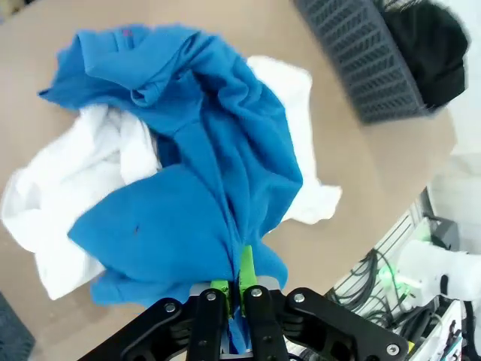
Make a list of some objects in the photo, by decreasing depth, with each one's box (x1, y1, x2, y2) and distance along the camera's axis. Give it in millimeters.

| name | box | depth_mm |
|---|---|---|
| gray plastic basket | [294, 0, 431, 123] | 320 |
| black cloth | [383, 0, 469, 108] | 252 |
| white cloth | [0, 56, 341, 299] | 236 |

